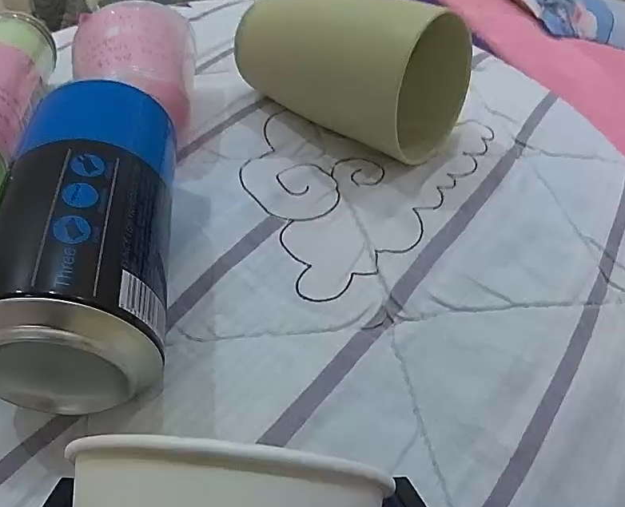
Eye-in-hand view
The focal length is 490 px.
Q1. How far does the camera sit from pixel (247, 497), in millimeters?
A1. 70

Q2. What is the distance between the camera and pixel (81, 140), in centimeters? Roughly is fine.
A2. 14

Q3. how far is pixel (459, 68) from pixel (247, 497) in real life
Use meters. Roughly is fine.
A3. 0.23

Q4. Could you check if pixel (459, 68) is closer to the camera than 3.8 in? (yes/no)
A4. no

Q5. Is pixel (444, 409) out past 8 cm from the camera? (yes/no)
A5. yes

